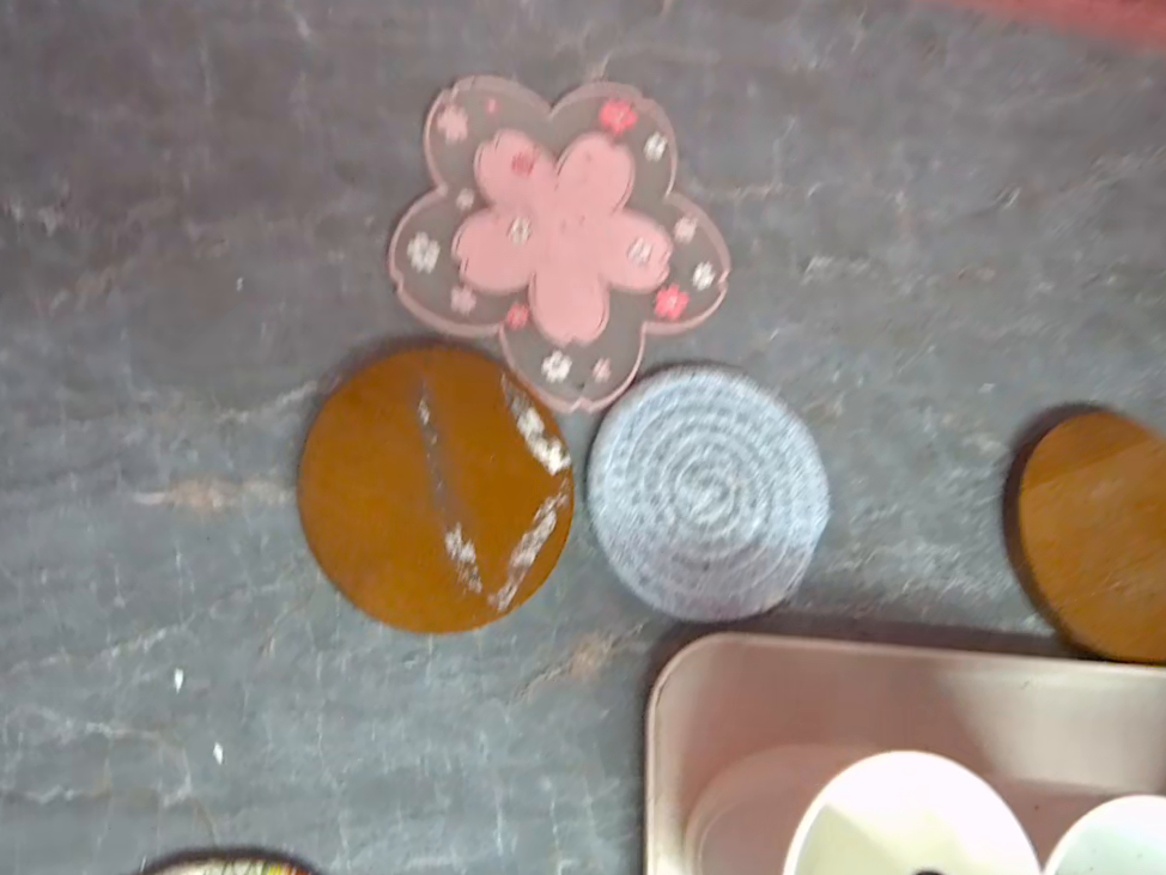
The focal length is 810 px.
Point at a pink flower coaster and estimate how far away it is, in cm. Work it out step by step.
Location: (551, 247)
Opposite edges: (423, 135), (703, 320)
Span in pixels = √((703 - 423)² + (320 - 135)²) = 336 px
Physical span ≈ 15.0 cm
Depth = focal length × physical span / span in pixels = 810 × 15.0 / 336 = 36.2 cm
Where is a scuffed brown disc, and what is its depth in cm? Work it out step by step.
Location: (431, 461)
Opposite edges: (342, 384), (527, 598)
Span in pixels = √((527 - 342)² + (598 - 384)²) = 283 px
Physical span ≈ 10.8 cm
Depth = focal length × physical span / span in pixels = 810 × 10.8 / 283 = 30.9 cm
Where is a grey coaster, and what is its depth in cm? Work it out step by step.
Location: (703, 466)
Opposite edges: (695, 367), (720, 618)
Span in pixels = √((720 - 695)² + (618 - 367)²) = 252 px
Physical span ≈ 10.3 cm
Depth = focal length × physical span / span in pixels = 810 × 10.3 / 252 = 33.1 cm
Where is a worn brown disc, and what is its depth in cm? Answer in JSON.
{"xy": [1118, 546], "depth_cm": 37.1}
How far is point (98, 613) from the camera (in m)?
0.298
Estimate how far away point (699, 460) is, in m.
0.353
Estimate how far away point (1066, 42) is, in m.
0.455
